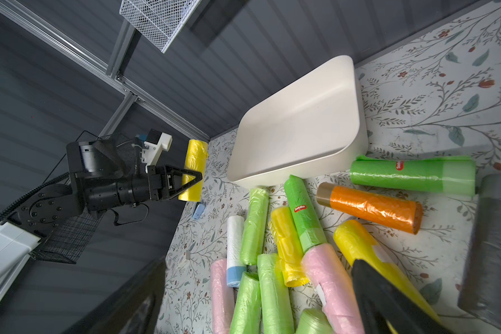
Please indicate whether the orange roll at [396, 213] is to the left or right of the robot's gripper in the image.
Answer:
Right
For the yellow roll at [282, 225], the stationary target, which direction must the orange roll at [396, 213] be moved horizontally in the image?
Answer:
Left
